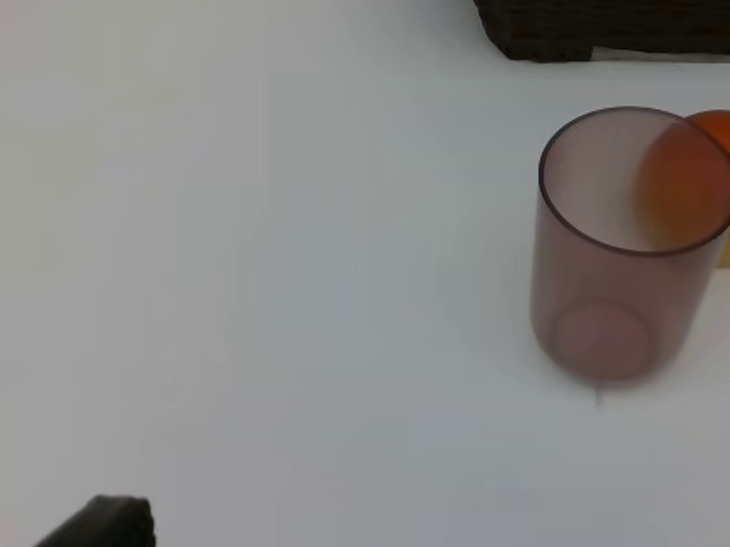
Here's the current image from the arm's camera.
1. what length is the mauve cup
(A) 4.2 inches
(B) 7.1 inches
(A) 4.2 inches
2. Camera-to-mauve cup range?
(A) 16.0 inches
(B) 28.2 inches
(A) 16.0 inches
3. 5 inches of clearance, enough for the mauve cup?
(A) No
(B) Yes
(B) Yes
